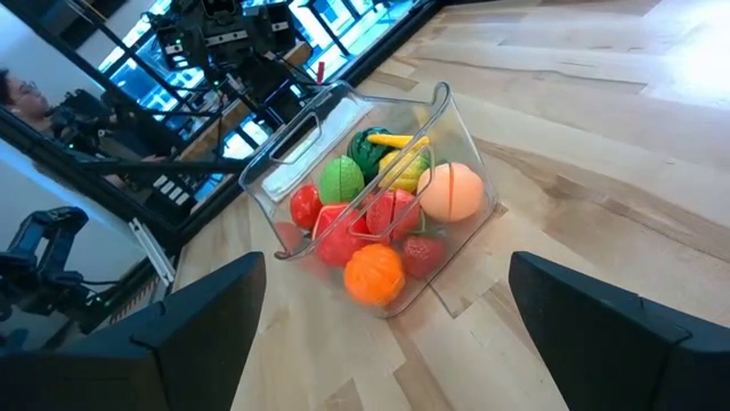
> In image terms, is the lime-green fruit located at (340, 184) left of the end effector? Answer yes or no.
Yes
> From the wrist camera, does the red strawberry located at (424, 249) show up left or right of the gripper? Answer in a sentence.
With respect to the fingers, the red strawberry located at (424, 249) is located on the right.
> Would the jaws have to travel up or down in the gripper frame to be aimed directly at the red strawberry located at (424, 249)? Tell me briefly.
Shift down.
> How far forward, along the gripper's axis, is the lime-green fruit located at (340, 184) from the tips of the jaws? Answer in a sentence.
In the pointing direction, the distance still to close between the jaws and the lime-green fruit located at (340, 184) is 25.9 cm.
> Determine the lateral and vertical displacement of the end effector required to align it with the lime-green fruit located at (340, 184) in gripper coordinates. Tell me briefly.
Shift 3.4 cm left and 5.6 cm down.
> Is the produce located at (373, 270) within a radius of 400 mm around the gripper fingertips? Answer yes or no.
Yes
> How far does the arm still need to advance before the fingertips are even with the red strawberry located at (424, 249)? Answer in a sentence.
Depth-wise, along the approach, the red strawberry located at (424, 249) lies in front of the fingers by 16.0 cm.
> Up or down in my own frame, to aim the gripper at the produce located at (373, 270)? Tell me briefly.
Move the gripper down.
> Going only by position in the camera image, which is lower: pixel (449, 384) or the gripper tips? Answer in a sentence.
In the camera image, pixel (449, 384) appears lower than the gripper tips.
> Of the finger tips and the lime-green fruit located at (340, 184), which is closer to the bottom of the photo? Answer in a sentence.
The finger tips are closer to the bottom edge than the lime-green fruit located at (340, 184).
